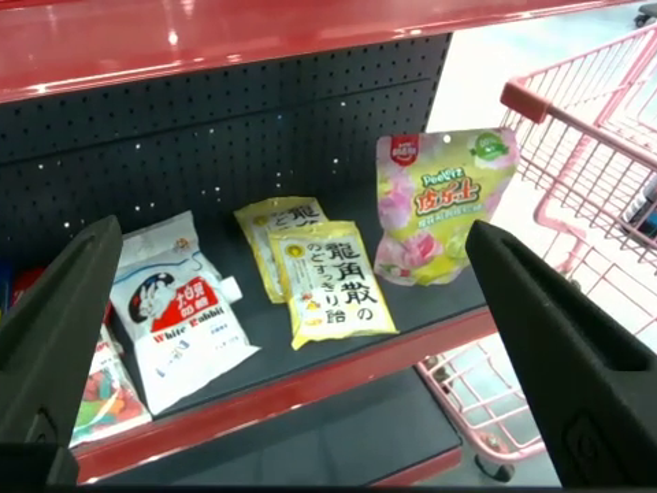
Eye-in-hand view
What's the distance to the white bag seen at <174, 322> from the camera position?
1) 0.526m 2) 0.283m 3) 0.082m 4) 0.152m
1

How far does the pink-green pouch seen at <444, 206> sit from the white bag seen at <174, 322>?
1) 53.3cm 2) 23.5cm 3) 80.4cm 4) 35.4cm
4

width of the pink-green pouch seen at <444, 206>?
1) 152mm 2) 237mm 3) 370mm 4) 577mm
1

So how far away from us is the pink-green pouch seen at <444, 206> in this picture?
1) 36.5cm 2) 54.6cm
2

